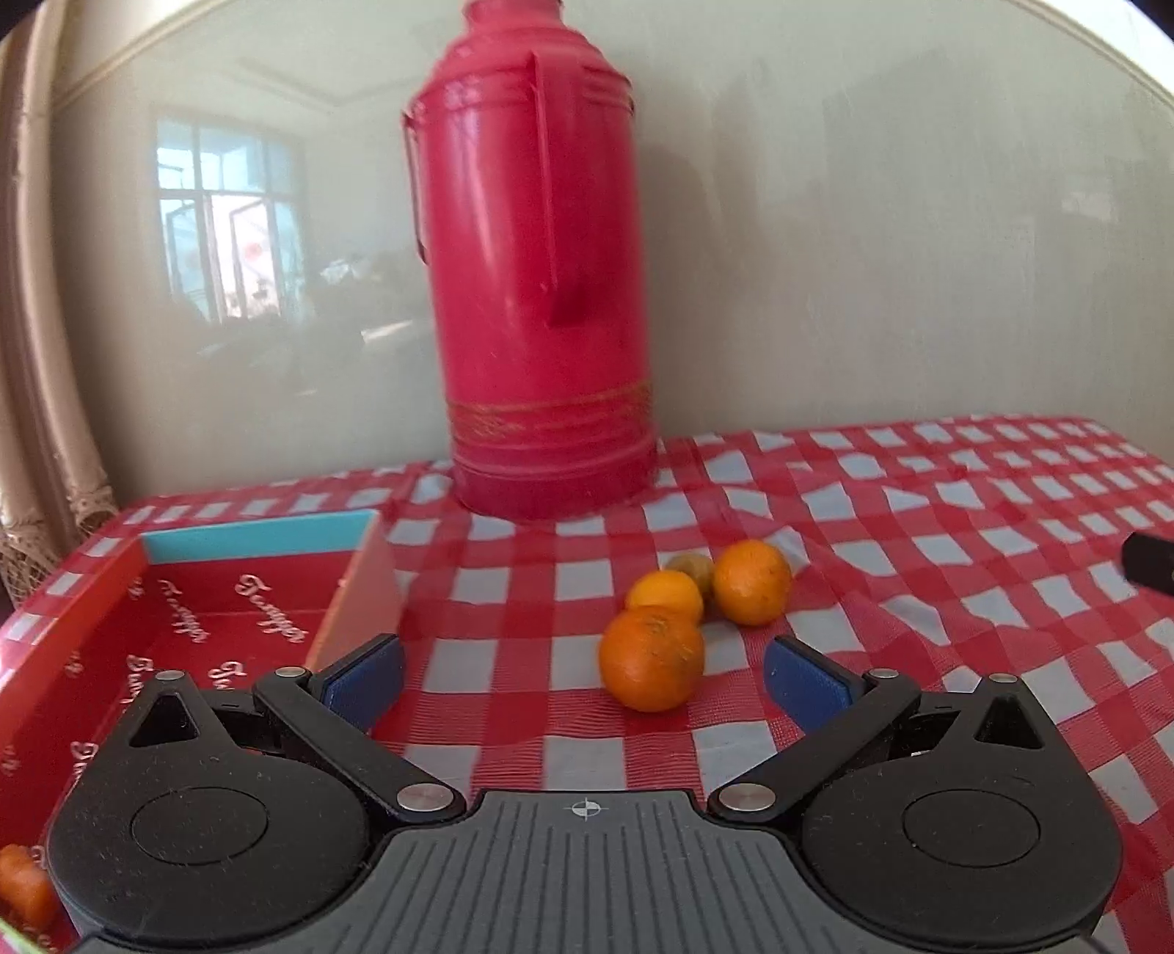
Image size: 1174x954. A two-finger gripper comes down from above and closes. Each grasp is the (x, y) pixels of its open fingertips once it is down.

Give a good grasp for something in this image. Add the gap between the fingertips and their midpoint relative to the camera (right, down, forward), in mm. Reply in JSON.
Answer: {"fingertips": [[553, 717], [752, 659]], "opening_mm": 85, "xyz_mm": [28, 72, 206]}

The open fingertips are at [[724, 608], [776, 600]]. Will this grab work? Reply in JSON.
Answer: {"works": false, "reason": "too_narrow"}

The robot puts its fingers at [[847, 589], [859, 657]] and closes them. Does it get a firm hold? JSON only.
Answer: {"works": false, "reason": "misses"}

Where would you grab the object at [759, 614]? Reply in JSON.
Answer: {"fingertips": [[685, 613], [812, 595]]}

